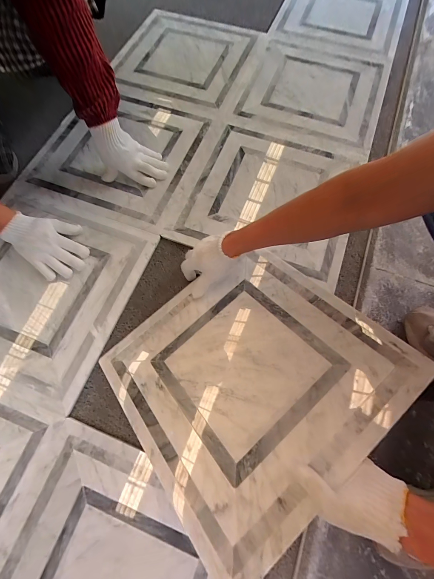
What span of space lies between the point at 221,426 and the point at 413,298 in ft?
1.614

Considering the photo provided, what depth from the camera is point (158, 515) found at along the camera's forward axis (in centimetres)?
43.0

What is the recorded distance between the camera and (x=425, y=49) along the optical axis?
0.826 m

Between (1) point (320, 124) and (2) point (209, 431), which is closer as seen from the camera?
(2) point (209, 431)

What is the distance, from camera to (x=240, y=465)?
0.365 metres

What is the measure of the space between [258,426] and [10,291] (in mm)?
553

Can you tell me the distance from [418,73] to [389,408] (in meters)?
0.984

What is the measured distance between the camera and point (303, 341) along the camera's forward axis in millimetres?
429

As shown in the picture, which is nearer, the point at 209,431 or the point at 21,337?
the point at 209,431

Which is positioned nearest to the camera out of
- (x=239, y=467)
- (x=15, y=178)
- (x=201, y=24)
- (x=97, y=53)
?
(x=239, y=467)

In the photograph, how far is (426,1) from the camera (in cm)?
86.8

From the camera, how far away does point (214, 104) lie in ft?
2.405

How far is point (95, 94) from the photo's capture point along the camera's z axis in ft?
1.703

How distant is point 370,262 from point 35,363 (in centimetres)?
73.3

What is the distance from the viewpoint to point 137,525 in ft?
1.396

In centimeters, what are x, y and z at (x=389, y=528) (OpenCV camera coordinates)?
(17.7, 24.6, 27.0)

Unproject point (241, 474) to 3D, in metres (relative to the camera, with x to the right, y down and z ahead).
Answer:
(0.033, 0.253, 0.360)

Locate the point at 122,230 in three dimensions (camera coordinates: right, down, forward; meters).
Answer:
(-0.218, -0.137, 0.606)

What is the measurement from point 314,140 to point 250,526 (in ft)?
2.605

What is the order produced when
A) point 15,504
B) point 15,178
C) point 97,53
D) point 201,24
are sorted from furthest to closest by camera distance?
point 201,24
point 15,178
point 97,53
point 15,504

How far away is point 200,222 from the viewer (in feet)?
1.994

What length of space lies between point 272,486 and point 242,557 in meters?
0.083

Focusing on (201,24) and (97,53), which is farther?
(201,24)
